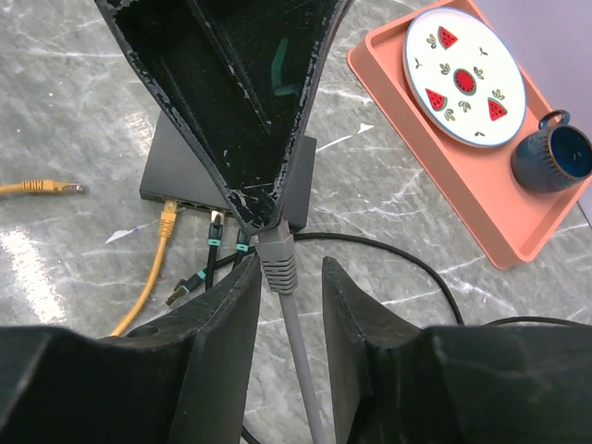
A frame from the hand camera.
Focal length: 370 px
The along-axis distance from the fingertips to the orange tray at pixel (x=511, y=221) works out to 0.226 metres.
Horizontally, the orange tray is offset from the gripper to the right.
